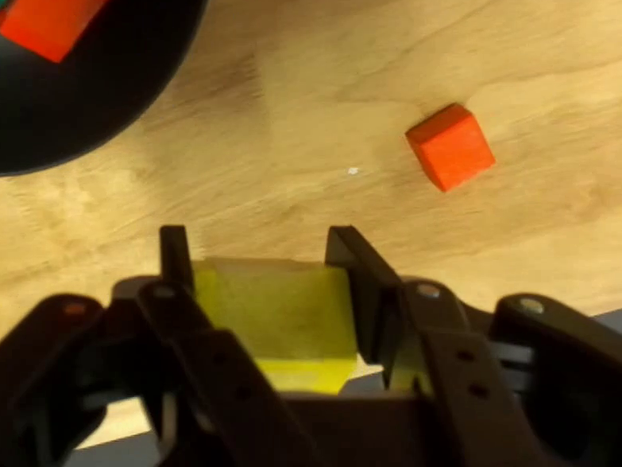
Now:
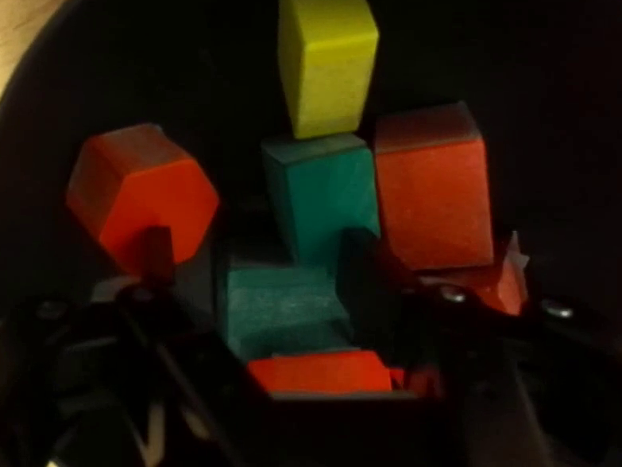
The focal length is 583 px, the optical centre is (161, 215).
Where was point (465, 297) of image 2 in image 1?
on the gripper
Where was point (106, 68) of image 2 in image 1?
out of view
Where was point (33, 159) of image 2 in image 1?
out of view
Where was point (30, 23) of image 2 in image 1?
out of view
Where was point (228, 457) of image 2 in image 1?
on the gripper
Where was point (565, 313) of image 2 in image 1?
on the gripper
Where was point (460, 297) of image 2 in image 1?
on the gripper
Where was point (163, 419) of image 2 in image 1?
on the gripper
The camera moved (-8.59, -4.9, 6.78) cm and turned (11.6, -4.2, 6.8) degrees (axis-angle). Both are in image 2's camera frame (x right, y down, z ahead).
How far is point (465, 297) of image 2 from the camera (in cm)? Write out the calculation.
In image 1: it moves with the camera, so can't triangulate
Depth ≈ 12.5 cm
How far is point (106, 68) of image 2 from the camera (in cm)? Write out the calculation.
In image 1: out of view, so can't triangulate
Depth ≈ 16.8 cm
